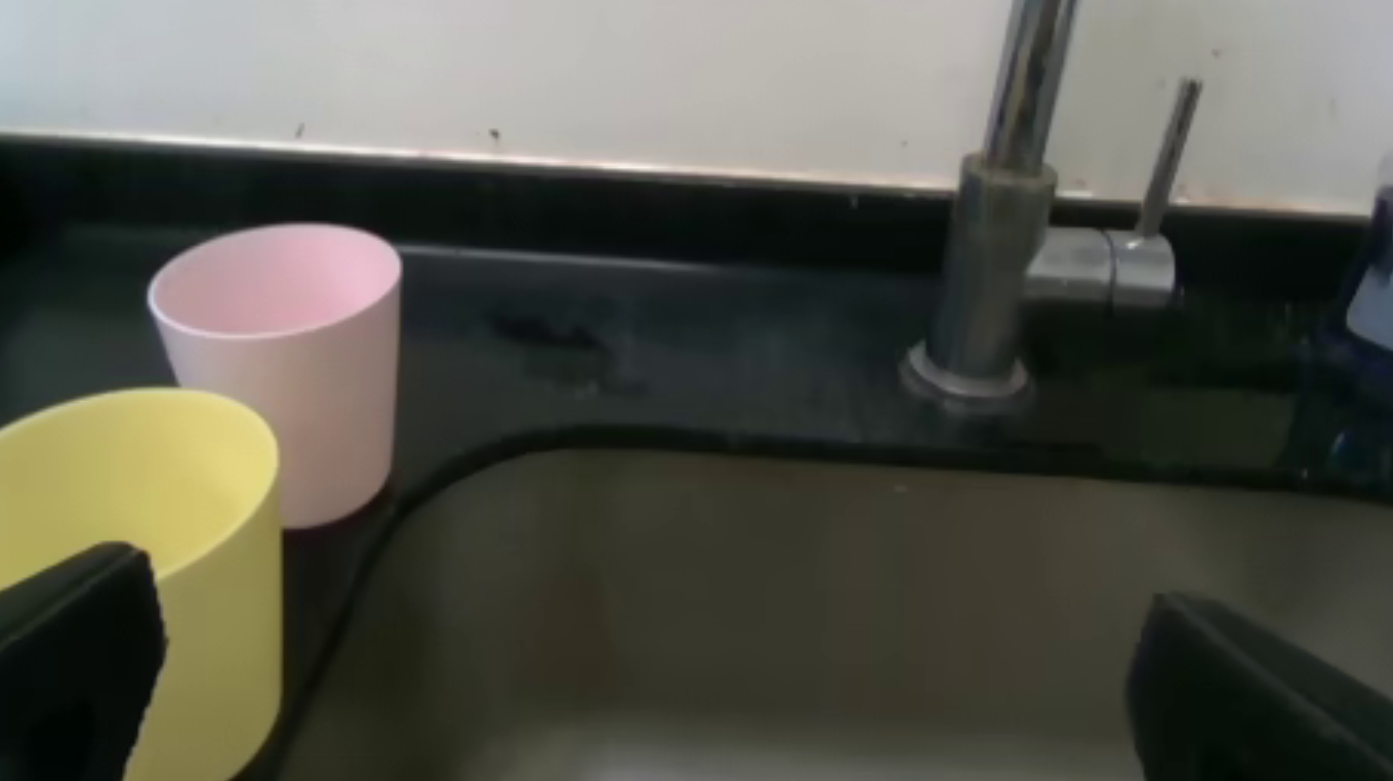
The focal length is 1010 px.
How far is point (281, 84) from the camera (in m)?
0.50
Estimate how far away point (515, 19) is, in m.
0.48
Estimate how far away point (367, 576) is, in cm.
32.3
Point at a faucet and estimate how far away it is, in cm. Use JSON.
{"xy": [1013, 259], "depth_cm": 39.6}
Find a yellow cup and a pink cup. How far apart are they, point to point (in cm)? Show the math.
Yellow cup: pixel (139, 468), depth ~ 26.8 cm
Pink cup: pixel (275, 302), depth ~ 35.7 cm
Difference in the image plane ~ 4.2 cm
Depth difference = 35.7 - 26.8 = 8.9 cm
Straight-line distance = sqrt(difference in the image plane**2 + depth difference**2) = sqrt(4.2**2 + 8.9**2) = 9.8 cm
